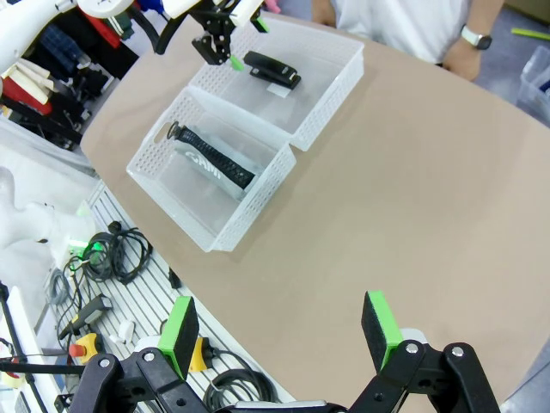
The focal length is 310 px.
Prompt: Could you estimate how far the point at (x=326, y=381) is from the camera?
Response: Depth: 16.2 in.

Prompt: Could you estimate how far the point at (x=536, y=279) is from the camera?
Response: Depth: 13.0 in.

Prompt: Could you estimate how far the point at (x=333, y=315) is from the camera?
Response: Depth: 17.2 in.

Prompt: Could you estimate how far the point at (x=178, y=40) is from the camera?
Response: Depth: 31.2 in.

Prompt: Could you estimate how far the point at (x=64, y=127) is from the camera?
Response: Depth: 83.1 in.

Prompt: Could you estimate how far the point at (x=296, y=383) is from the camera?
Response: Depth: 16.7 in.

